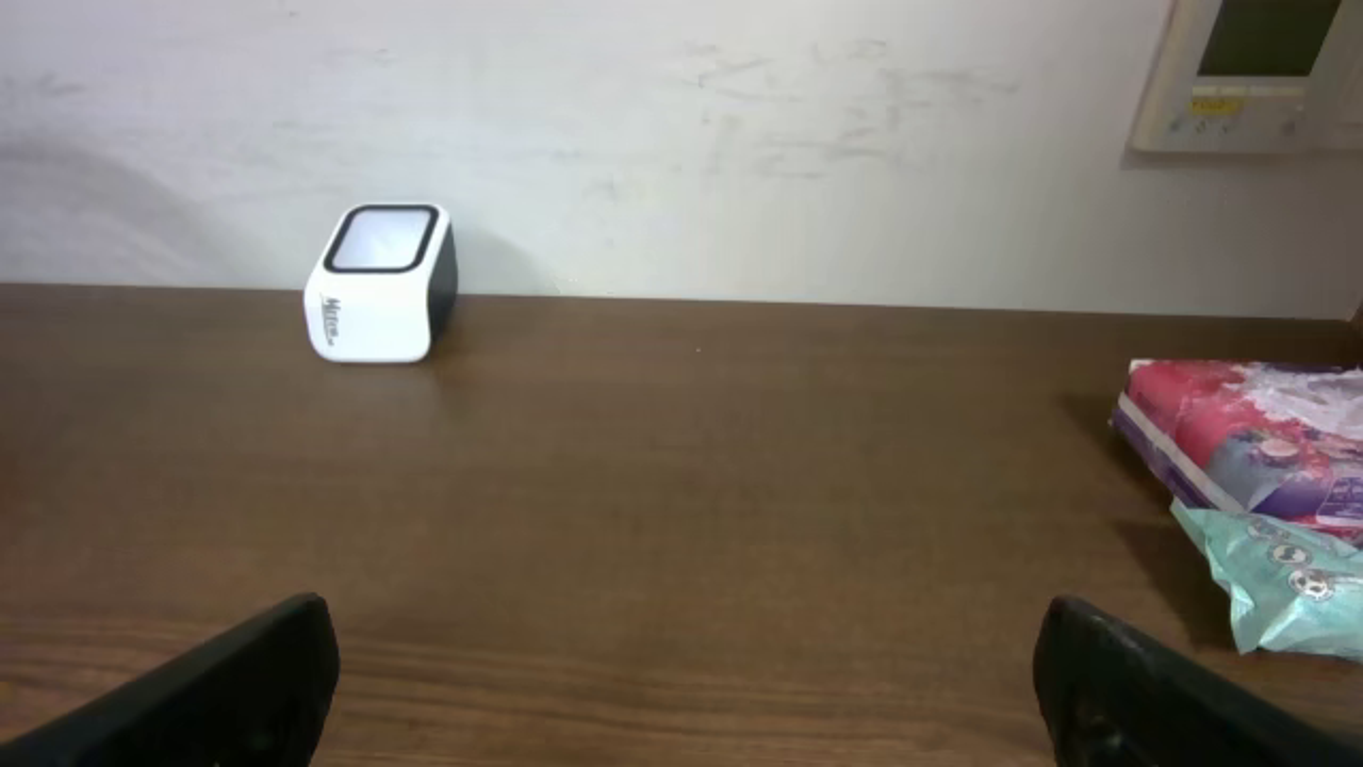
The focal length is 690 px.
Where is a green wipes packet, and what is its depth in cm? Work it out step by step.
Location: (1285, 567)
Edge pixels: (1262, 645), (1271, 518)
Size in pixels = sqrt((1271 - 1262)^2 + (645 - 518)^2) = 127 px
Real size ≈ 5.7 cm
Distance = focal length * real size / size in pixels = 690 * 5.7 / 127 = 31.0 cm
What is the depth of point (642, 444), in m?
0.438
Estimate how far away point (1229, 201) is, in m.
0.569
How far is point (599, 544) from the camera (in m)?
0.360
